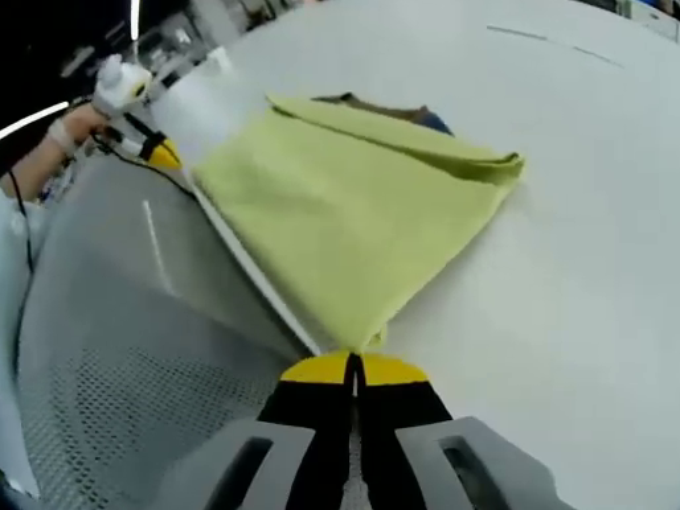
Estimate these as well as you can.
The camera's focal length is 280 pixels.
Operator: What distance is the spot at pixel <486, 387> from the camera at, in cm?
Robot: 12.5
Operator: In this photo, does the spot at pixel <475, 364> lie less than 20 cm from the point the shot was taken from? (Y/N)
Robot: Y
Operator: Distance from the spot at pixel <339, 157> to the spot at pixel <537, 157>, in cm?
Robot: 17.8
